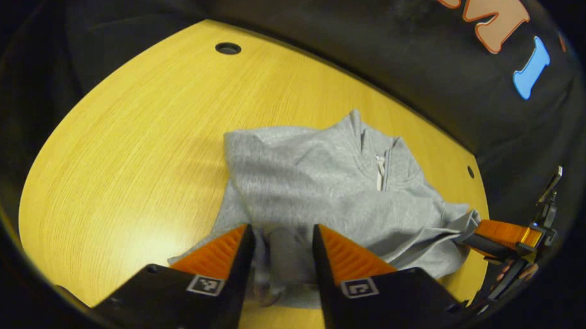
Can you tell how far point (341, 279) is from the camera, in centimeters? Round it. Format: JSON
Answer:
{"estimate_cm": 8}
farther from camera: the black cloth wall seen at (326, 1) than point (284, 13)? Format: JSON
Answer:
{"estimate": false}
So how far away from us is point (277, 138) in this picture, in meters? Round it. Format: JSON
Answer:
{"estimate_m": 0.25}
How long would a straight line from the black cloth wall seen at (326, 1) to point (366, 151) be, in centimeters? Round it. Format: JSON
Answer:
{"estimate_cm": 30}
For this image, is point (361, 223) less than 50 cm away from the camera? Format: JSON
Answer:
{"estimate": true}
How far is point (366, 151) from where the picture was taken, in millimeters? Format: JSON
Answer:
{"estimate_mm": 289}
